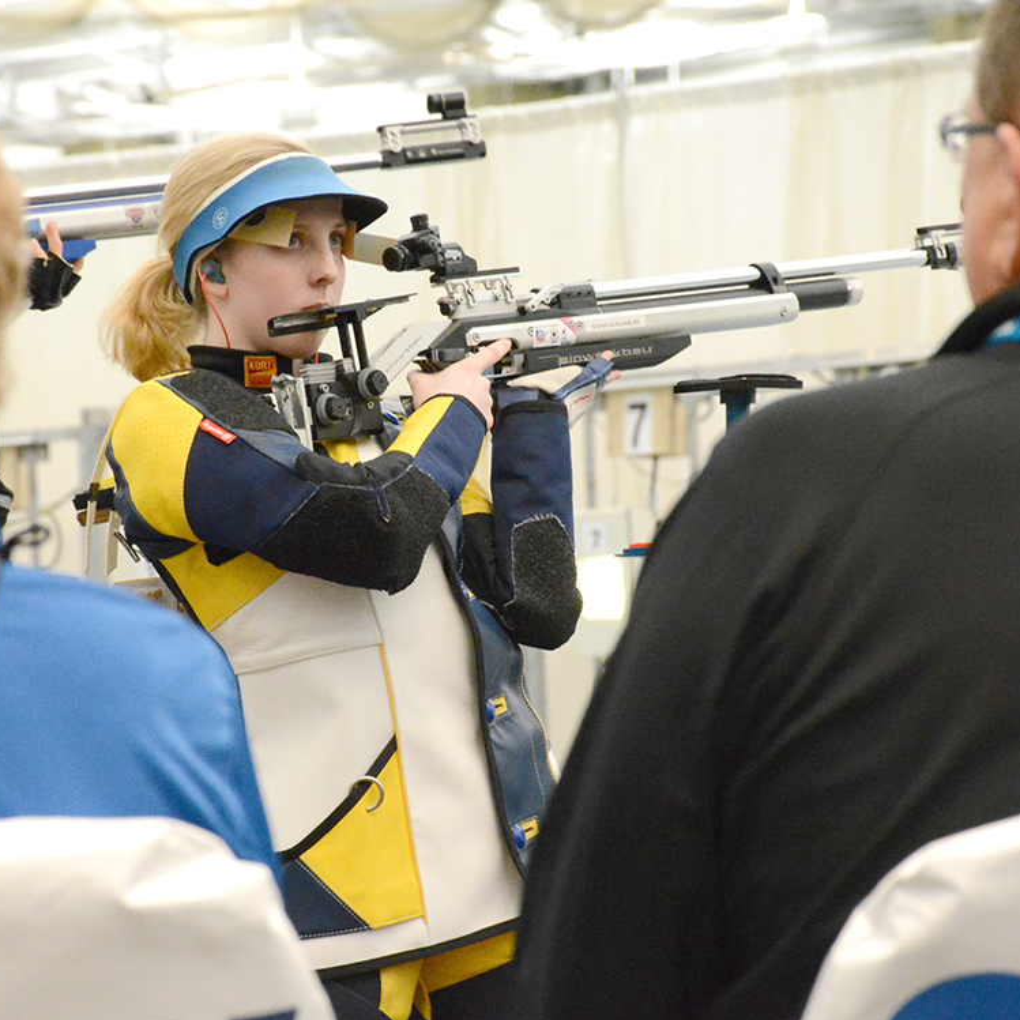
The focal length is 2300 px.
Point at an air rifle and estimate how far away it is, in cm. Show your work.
Position in the image: (561, 319)
Endpoints: (281, 377), (958, 264)
Span in the image = √((958 − 281)² + (377 − 264)²) = 686 px
Actual span ≈ 88.0 cm
Distance from the camera = focal length × actual span / span in the image = 2300 × 88.0 / 686 = 295.0 cm
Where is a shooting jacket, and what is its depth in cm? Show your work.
Position in the image: (368, 638)
Endpoints: (264, 358), (471, 941)
Span in the image = √((471 − 264)² + (941 − 358)²) = 619 px
Actual span ≈ 64.8 cm
Distance from the camera = focal length × actual span / span in the image = 2300 × 64.8 / 619 = 240.8 cm
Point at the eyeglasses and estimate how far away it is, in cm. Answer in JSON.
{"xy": [970, 128], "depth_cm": 170.7}
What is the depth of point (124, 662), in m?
1.65
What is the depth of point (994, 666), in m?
1.60
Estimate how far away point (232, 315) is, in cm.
258.9
